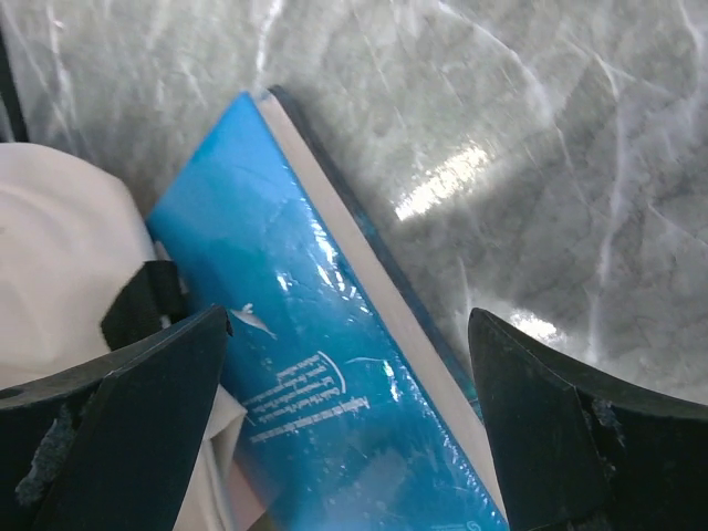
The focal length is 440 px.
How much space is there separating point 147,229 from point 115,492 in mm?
174

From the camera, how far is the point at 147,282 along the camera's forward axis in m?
0.196

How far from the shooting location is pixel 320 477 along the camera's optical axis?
211mm

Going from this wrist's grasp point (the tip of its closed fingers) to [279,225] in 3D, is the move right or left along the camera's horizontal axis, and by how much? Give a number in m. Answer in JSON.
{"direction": "left", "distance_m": 0.028}

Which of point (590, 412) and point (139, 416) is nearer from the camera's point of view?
point (590, 412)

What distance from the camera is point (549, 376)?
3.40 inches

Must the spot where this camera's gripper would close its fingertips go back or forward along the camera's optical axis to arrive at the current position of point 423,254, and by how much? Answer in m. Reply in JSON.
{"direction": "forward", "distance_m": 0.024}

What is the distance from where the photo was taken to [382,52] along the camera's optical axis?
0.158 meters

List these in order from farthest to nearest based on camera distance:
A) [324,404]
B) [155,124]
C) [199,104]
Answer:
[155,124]
[199,104]
[324,404]

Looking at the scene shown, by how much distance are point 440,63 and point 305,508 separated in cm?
21.9

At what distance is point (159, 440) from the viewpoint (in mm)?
99

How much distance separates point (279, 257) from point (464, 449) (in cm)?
10.5

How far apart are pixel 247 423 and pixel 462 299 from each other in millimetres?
138

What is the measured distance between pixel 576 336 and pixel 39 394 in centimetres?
15.0

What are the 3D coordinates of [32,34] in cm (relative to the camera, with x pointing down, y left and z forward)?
(-15.1, 21.9, 28.6)

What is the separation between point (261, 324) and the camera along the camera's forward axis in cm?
20.1

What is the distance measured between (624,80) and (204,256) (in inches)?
7.13

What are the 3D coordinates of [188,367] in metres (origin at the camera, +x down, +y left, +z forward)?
(0.028, 0.046, 0.114)

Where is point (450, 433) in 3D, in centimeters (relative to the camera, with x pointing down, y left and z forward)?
(6.3, -3.3, 16.2)

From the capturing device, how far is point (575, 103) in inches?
5.09

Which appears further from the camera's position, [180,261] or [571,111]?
[180,261]

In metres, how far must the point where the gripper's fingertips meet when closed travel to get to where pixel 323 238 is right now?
0.034

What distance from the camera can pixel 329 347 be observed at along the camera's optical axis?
0.181m

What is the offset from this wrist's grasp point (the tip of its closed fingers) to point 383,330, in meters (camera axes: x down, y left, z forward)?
(0.007, -0.013, 0.015)

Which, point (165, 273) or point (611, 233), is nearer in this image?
point (611, 233)

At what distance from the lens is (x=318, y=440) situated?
0.667ft

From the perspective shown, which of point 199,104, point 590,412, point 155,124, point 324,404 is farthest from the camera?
point 155,124
